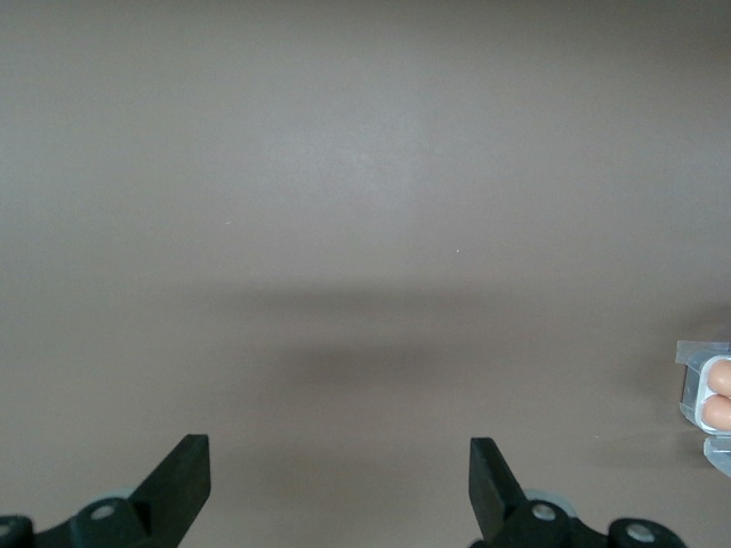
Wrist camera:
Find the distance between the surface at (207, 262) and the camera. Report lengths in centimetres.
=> The surface at (207, 262) sits about 52.5 centimetres away.
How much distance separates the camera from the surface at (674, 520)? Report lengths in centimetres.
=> The surface at (674, 520) sits about 59.0 centimetres away.
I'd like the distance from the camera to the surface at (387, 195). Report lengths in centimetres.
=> 51.9 centimetres or so.
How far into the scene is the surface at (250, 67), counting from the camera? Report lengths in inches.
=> Approximately 19.5 inches.
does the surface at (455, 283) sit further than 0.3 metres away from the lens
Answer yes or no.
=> yes
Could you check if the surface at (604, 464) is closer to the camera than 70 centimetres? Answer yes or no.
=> yes
